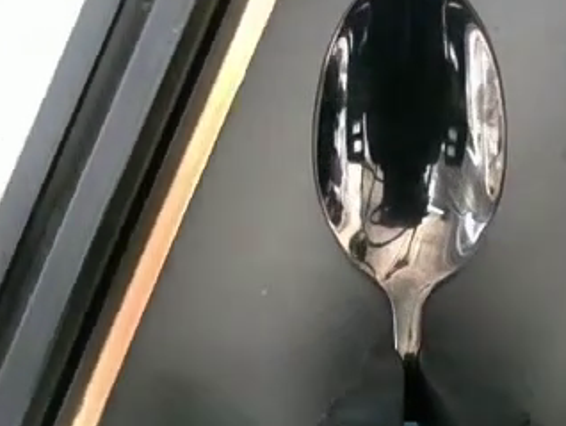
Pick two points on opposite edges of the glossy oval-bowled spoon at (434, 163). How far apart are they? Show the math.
Physical size ≈ 3.3 cm
Opposite edges: (315, 163), (504, 163)
Size in pixels = 504 - 315 = 189 px
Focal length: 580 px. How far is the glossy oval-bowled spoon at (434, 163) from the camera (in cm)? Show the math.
Distance = focal length × physical size / size in pixels = 580 × 3.3 / 189 = 10.1 cm
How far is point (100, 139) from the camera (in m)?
0.103
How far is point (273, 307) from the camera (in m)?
0.106
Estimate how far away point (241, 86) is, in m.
0.108
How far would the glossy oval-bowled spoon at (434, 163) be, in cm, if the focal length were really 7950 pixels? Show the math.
Distance = focal length × physical size / size in pixels = 7950 × 3.3 / 189 = 138.8 cm
